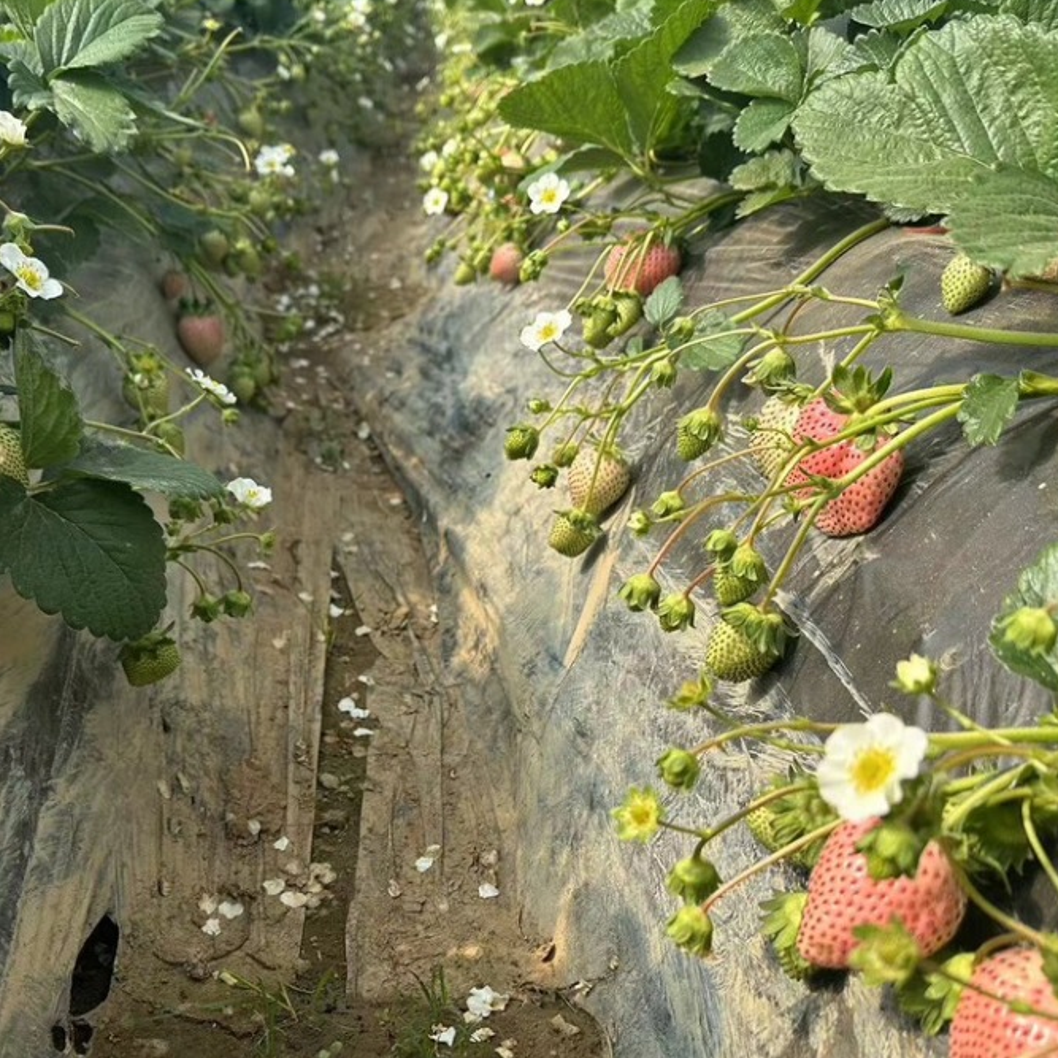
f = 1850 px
the white strawberry flower at [868, 766] width estimate: 2.5 cm
the green strawberry leaf at [957, 118] depth (from camera): 52.2 cm
the white strawberry flower at [868, 766] distance from lens: 41.7 cm
grip width for the red strawberry at [876, 900]: 3.6 cm
